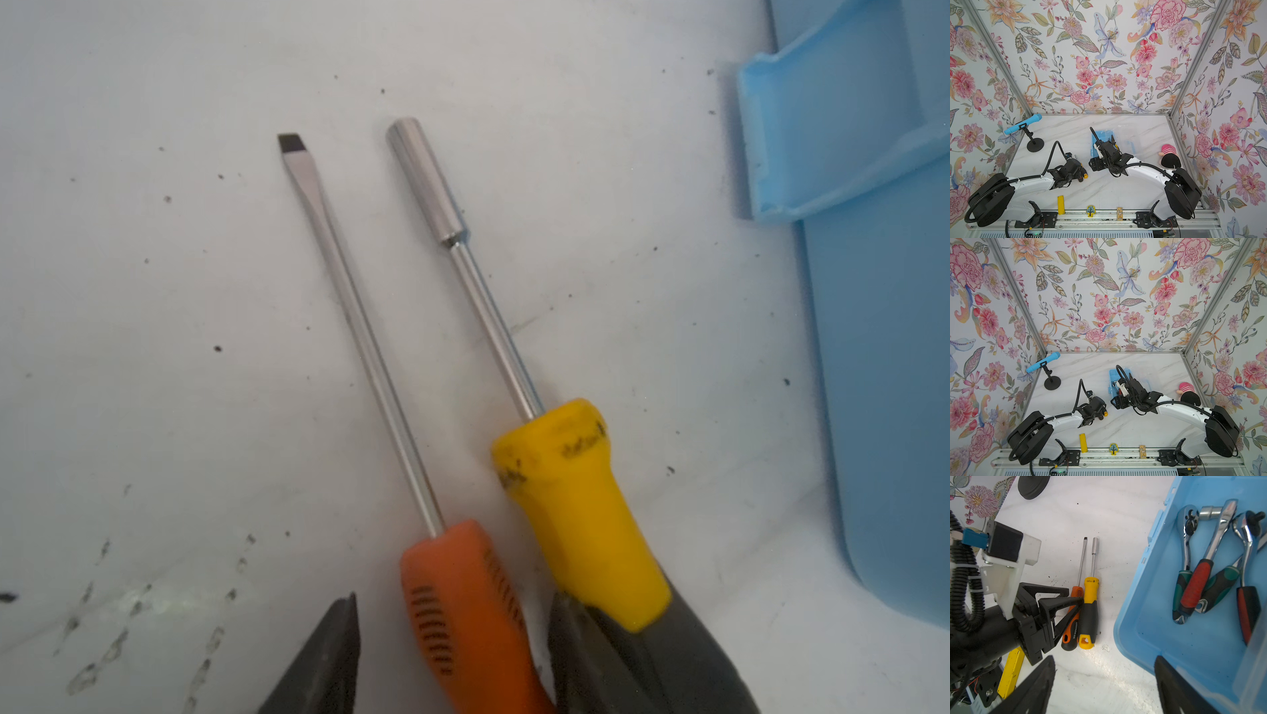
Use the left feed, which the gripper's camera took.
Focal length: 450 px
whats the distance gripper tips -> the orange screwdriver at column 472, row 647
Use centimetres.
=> My estimate: 0.8 centimetres.
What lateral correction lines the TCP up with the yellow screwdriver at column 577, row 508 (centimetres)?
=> Looks like 2.6 centimetres right.
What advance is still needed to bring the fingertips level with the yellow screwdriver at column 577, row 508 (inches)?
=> Around 0.3 inches to go.
